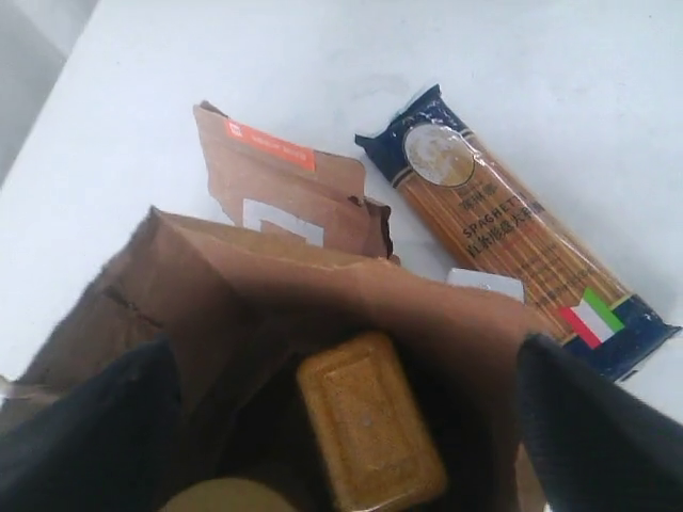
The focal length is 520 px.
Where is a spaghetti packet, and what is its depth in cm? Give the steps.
Location: (512, 228)
Edges: (394, 119), (639, 364)
Apparent size = sqrt((639 - 394)**2 + (364 - 119)**2) = 346 px
Physical size ~ 27.8 cm
Depth = focal length * physical size / apparent size = 520 * 27.8 / 346 = 41.8 cm
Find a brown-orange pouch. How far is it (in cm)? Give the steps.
Location: (289, 196)
Edges: (204, 157), (388, 227)
Apparent size = sqrt((388 - 204)**2 + (227 - 157)**2) = 197 px
Physical size ~ 13.4 cm
Depth = focal length * physical size / apparent size = 520 * 13.4 / 197 = 35.4 cm
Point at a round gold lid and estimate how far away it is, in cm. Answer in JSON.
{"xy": [225, 496], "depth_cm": 24.2}
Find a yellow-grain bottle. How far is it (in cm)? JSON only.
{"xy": [368, 421], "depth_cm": 25.1}
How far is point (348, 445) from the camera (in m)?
0.248
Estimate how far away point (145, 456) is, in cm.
10.1
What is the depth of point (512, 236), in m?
0.417
